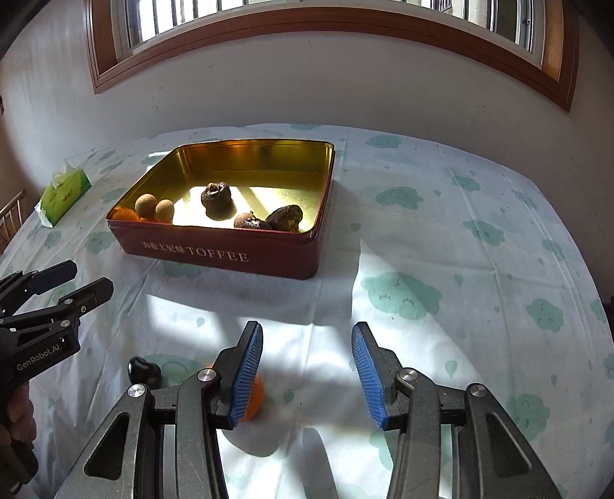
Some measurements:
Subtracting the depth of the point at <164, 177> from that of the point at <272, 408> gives -17cm.
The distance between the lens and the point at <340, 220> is 26cm.
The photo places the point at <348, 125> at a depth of 55cm.
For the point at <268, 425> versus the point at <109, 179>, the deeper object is the point at <109, 179>.
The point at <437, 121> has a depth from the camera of 48cm.
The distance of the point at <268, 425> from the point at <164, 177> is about 33cm.
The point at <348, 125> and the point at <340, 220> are 41cm apart.
